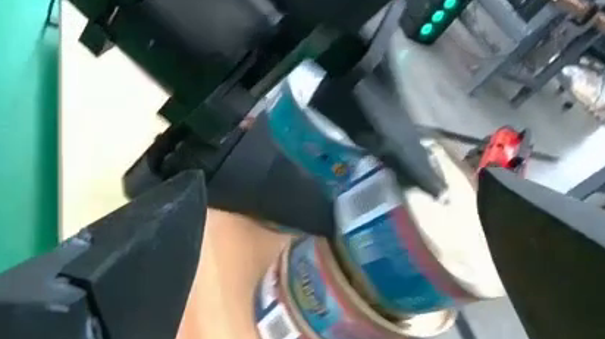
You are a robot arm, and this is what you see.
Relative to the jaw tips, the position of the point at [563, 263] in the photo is lower.
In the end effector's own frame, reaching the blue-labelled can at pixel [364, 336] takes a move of 24 mm right, 124 mm down and 80 mm forward.
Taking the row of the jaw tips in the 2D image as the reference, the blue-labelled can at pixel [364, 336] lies below it.
